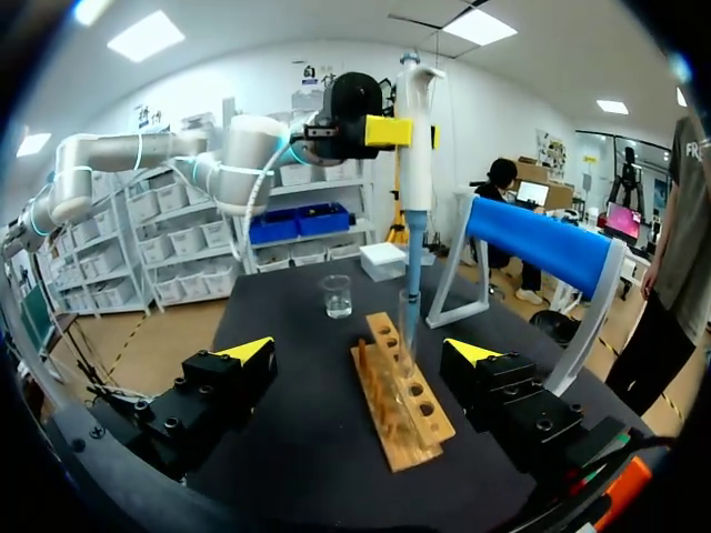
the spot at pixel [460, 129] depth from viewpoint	2.48 metres
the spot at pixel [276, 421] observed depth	0.28 metres
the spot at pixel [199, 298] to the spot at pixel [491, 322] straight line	2.32 metres
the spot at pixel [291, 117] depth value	1.63 metres
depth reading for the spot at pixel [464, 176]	2.73 metres
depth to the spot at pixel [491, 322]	0.45 metres
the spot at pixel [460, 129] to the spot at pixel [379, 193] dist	1.44 metres
